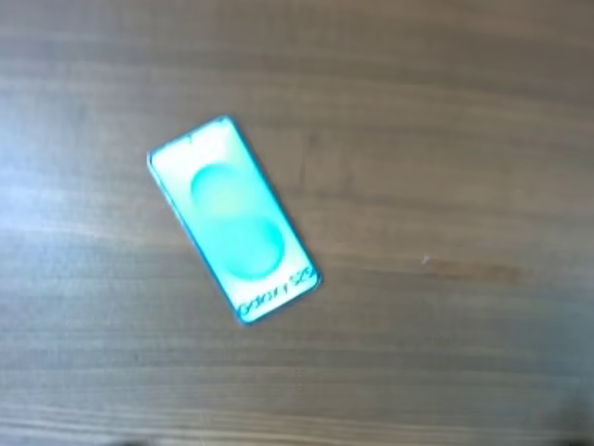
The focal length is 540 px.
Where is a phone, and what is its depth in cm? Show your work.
Position in the image: (205, 170)
Opposite edges: (185, 134), (282, 305)
Apparent size = sqrt((282 - 185)^2 + (305 - 134)^2) = 197 px
Actual size: about 14.5 cm
Distance from the camera = focal length * actual size / apparent size = 540 * 14.5 / 197 = 39.7 cm
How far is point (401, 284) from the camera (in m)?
0.433
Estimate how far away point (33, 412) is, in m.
0.386
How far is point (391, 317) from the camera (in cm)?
43.2
